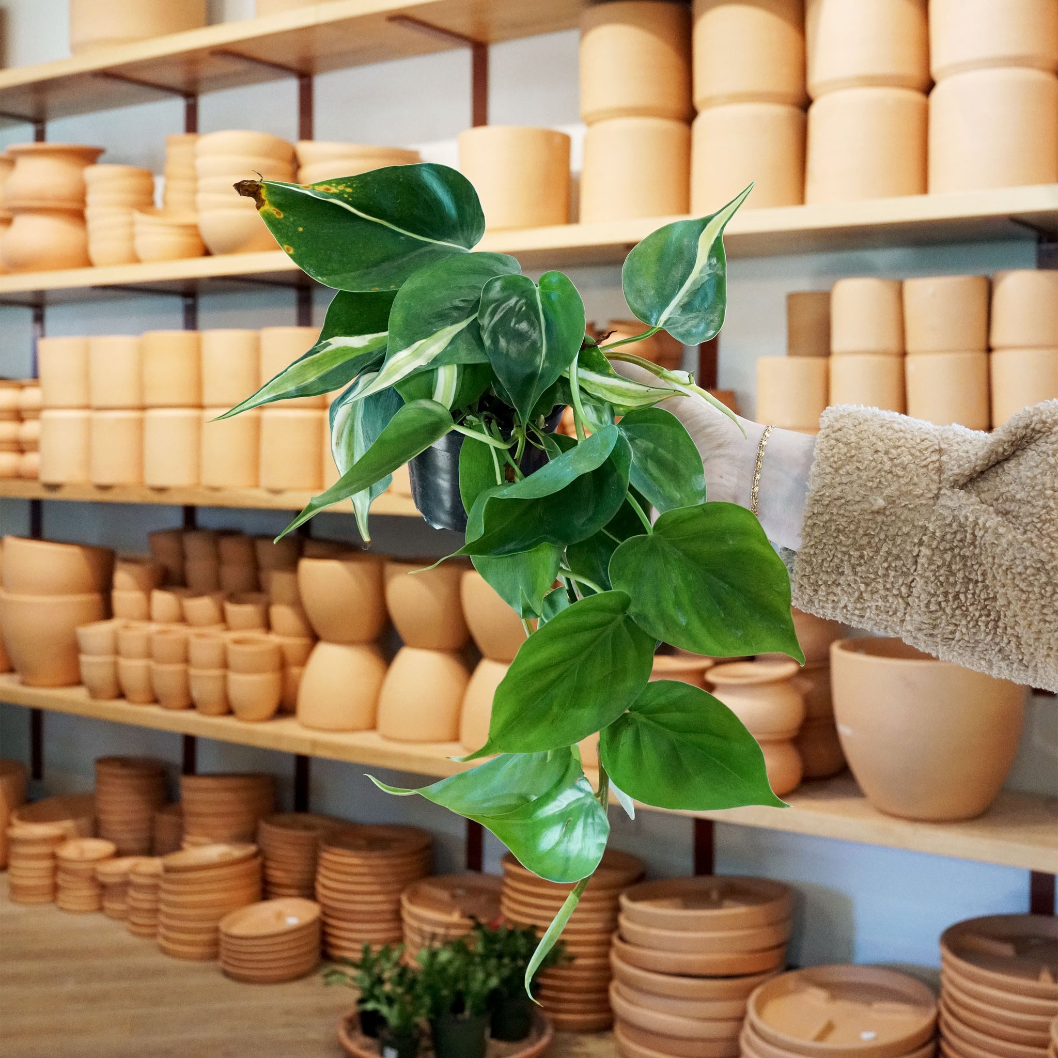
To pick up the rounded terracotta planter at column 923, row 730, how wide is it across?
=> 0.281 meters.
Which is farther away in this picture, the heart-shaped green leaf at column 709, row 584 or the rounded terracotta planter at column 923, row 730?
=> The rounded terracotta planter.
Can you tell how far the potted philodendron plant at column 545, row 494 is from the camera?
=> 1.025 meters.
